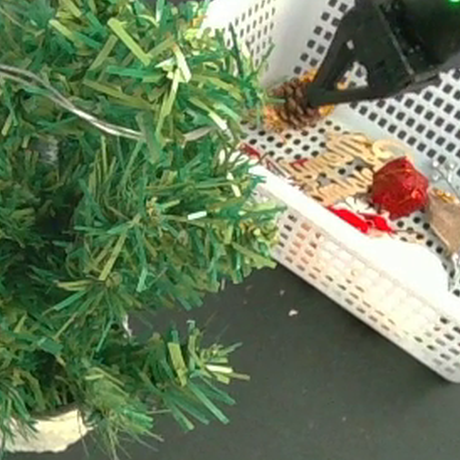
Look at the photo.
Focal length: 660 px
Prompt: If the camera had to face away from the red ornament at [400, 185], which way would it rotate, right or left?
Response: Left

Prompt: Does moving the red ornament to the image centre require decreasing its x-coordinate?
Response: Yes

